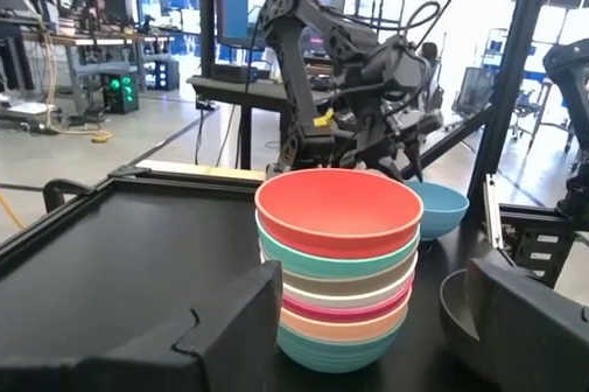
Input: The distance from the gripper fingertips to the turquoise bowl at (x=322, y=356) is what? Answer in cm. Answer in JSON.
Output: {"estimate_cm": 26.2}
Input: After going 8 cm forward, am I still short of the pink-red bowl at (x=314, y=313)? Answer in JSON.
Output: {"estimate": true}
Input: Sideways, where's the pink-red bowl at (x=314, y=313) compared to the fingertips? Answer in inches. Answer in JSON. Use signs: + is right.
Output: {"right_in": -1.4}
